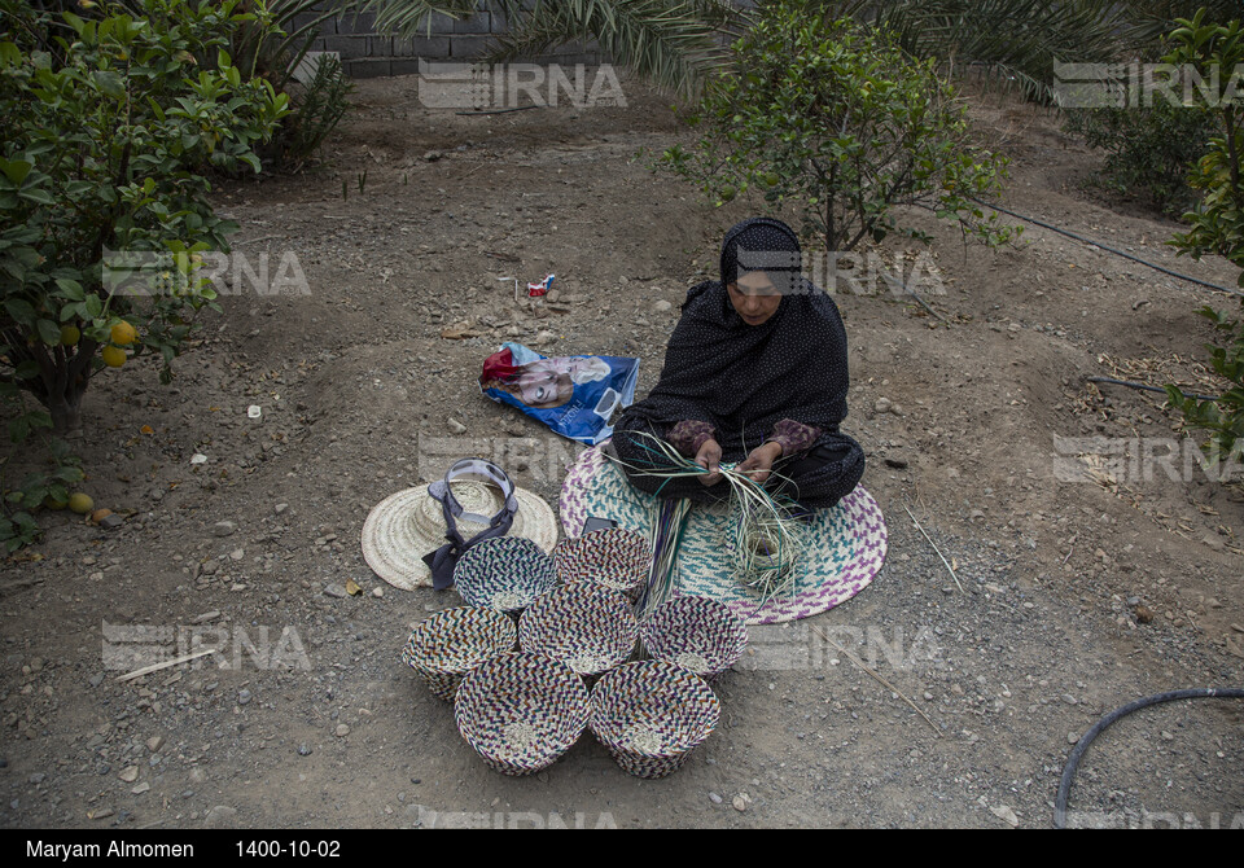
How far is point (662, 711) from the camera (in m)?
2.070
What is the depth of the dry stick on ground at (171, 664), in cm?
220.1
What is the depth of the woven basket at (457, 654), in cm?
220.3
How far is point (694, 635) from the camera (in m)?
2.289
